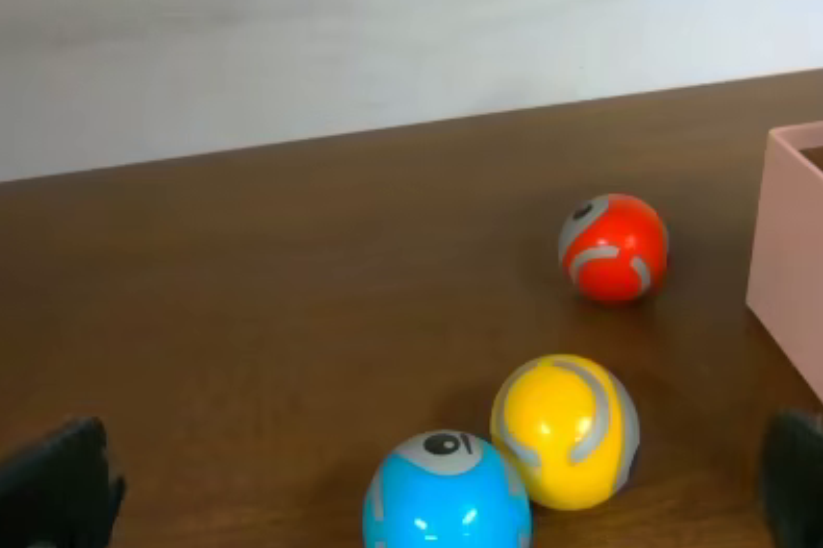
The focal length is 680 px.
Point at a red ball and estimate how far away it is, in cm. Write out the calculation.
Location: (615, 236)
Edge pixels: (613, 194), (613, 301)
Apparent span = 301 - 194 = 107 px
Real span ~ 5.6 cm
Distance from the camera = focal length * real span / apparent span = 680 * 5.6 / 107 = 35.6 cm
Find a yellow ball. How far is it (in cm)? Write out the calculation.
Location: (563, 409)
Edge pixels: (524, 364), (612, 494)
Apparent span = sqrt((612 - 524)**2 + (494 - 364)**2) = 157 px
Real span ~ 5.7 cm
Distance from the camera = focal length * real span / apparent span = 680 * 5.7 / 157 = 24.7 cm
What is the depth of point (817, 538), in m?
0.083
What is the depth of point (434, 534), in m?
0.214
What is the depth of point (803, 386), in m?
0.309
